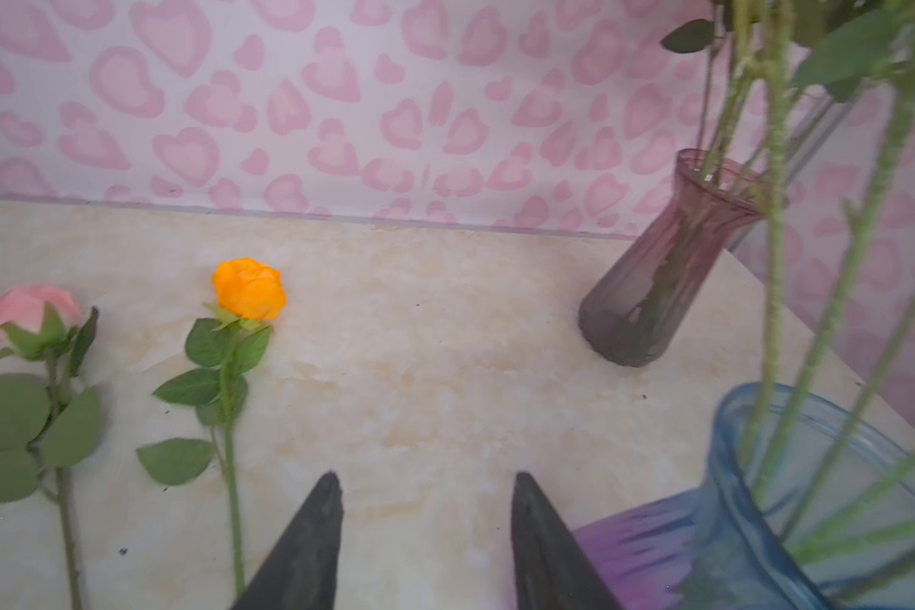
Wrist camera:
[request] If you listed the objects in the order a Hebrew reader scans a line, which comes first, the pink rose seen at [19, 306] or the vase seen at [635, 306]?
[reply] The vase
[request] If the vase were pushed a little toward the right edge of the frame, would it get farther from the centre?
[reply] Yes
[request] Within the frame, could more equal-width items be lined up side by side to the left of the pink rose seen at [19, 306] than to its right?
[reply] No
